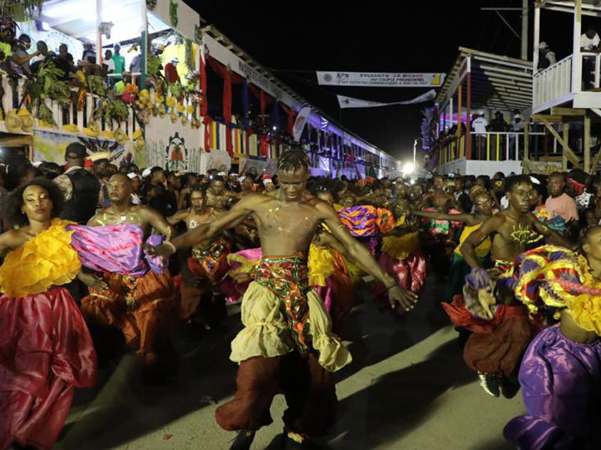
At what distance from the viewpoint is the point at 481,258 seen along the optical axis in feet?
25.8

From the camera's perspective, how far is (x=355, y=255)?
408cm

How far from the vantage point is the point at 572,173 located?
35.1 feet

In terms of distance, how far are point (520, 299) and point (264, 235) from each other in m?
1.77

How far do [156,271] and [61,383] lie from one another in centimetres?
95

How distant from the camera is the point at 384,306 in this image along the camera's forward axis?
844 centimetres

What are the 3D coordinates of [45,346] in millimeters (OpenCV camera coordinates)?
(-1634, 780, 4115)

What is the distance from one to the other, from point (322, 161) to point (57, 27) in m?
28.8

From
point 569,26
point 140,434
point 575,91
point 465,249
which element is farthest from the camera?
point 569,26

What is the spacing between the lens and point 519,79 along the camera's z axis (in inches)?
881

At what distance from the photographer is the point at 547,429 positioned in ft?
12.2

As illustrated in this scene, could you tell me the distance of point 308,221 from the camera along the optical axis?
416cm

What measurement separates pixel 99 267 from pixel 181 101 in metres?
14.2

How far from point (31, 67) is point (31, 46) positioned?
2836 mm

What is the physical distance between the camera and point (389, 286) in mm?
3808

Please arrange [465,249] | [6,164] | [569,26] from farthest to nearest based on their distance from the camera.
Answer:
[569,26] > [6,164] > [465,249]

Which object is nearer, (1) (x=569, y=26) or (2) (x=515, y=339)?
(2) (x=515, y=339)

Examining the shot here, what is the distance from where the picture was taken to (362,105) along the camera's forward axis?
129 ft

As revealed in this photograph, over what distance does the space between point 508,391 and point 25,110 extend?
886 cm

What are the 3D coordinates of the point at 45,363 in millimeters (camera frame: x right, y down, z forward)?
(-1622, 885, 4083)

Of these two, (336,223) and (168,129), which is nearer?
(336,223)

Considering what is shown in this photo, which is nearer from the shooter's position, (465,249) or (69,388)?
(69,388)

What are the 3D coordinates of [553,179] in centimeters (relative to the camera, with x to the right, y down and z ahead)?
(335, -60, 824)
